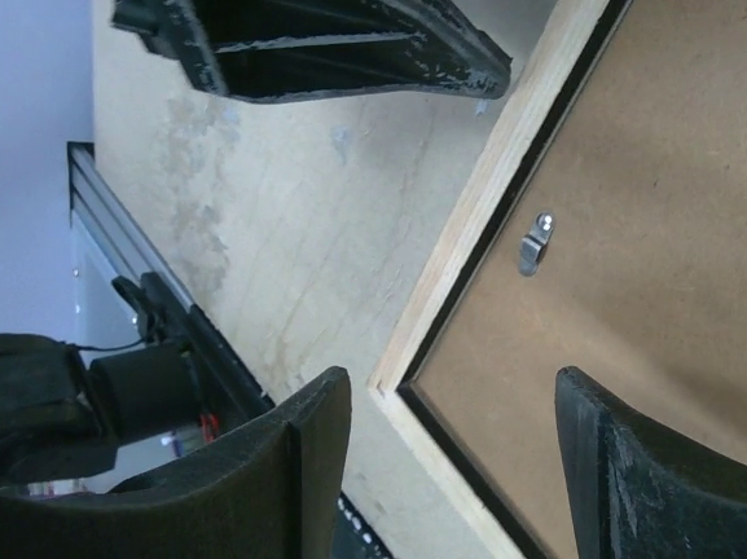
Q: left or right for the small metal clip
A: right
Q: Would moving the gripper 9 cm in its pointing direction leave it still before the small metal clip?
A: no
